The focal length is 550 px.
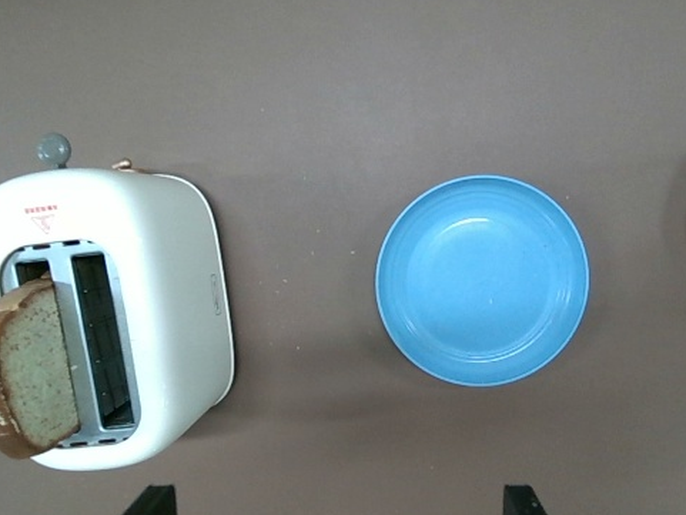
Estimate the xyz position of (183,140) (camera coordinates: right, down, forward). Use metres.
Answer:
(-0.154, -0.112, 0.551)

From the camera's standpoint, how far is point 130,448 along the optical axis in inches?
15.98

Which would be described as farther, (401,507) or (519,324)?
(401,507)

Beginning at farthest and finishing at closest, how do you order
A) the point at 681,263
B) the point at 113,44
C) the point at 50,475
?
1. the point at 50,475
2. the point at 113,44
3. the point at 681,263

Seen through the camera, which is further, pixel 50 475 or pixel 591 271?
pixel 50 475

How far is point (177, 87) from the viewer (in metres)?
0.55

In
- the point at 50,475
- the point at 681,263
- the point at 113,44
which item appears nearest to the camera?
the point at 681,263

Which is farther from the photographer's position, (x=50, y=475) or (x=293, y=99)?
(x=50, y=475)

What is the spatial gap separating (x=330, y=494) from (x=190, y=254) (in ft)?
0.95

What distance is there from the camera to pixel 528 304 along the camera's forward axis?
52.2 cm

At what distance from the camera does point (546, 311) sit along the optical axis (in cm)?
51.9

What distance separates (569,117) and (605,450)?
331 millimetres

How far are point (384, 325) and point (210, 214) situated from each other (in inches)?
7.84

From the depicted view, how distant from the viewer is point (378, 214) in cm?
53.8

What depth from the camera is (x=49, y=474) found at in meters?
0.59

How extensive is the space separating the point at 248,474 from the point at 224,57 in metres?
0.42

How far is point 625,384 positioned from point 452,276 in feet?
0.68

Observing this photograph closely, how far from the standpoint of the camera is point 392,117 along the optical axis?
53.0cm

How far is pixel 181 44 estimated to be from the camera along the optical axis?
0.54 metres

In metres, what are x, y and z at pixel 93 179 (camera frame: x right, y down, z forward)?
(-0.174, -0.054, 0.400)

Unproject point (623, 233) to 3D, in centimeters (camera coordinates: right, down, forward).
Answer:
(27.1, -2.3, 51.7)

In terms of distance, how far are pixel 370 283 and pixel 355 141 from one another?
0.14 meters

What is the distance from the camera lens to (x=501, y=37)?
1.689 ft
